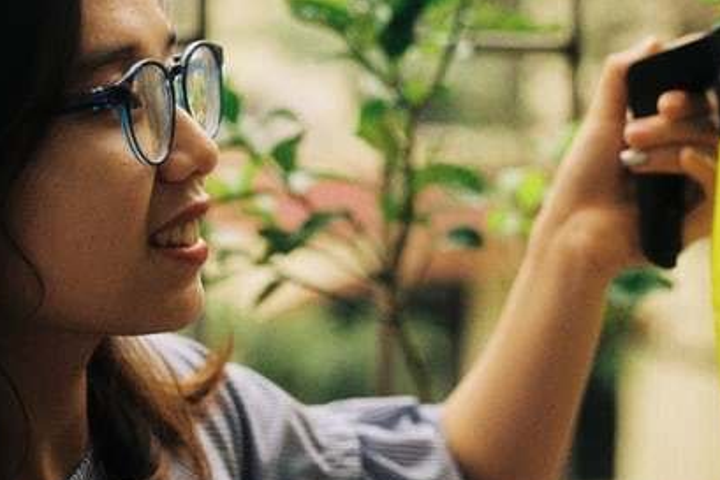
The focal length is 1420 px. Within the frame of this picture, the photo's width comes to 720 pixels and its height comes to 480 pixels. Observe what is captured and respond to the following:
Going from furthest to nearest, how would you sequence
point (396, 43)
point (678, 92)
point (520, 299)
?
point (396, 43) → point (520, 299) → point (678, 92)

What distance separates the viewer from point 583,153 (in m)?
0.90

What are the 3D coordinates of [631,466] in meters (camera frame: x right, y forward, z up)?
(0.91, 4.81, -0.76)

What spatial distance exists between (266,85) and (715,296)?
3.77 feet

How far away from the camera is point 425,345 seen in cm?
146

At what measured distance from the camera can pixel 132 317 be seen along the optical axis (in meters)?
0.79

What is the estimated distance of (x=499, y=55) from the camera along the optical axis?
4.50 feet

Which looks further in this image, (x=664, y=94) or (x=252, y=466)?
(x=252, y=466)

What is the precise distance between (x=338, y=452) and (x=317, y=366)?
3874 millimetres

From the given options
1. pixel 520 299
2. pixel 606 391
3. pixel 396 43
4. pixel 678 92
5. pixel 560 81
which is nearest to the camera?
pixel 678 92

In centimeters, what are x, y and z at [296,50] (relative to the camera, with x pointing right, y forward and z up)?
(-7, 147, 20)

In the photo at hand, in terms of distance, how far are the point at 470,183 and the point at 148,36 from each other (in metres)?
0.50

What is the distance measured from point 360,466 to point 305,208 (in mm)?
322

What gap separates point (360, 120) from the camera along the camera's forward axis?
123 cm

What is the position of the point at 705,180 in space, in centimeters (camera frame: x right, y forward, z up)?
(20, 80, 3)

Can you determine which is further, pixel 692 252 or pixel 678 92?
pixel 692 252

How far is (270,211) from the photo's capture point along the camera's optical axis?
126 centimetres

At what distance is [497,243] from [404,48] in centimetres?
40

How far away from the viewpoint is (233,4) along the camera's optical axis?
169 inches

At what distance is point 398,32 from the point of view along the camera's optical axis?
117cm

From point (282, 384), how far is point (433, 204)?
1.10 feet

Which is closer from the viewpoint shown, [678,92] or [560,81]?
[678,92]

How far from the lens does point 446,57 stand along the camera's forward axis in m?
1.23
